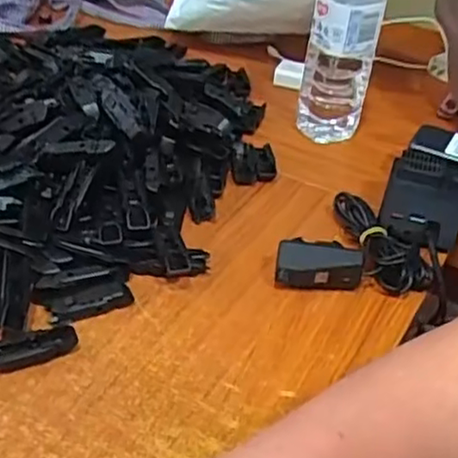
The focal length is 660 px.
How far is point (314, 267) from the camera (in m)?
0.529
